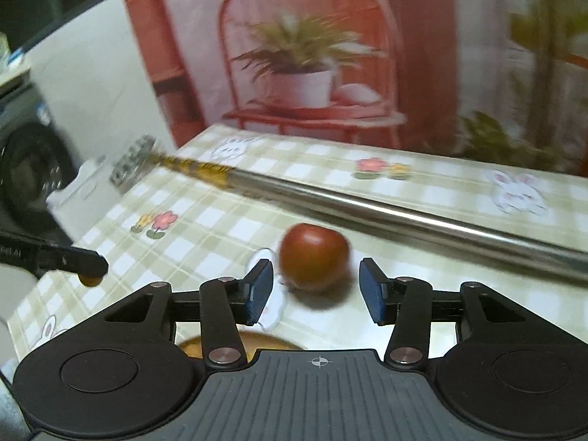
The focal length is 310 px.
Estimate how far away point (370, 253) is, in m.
0.301
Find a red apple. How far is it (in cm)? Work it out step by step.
Location: (315, 255)
Edge pixels: (276, 257), (349, 258)
Size in pixels = √((349 - 276)² + (258 - 257)²) = 73 px
Physical size ≈ 6.4 cm
Distance from the camera = focal length · physical size / size in pixels = 310 · 6.4 / 73 = 27.2 cm
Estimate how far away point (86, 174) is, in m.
1.033
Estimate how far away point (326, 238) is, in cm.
25.5
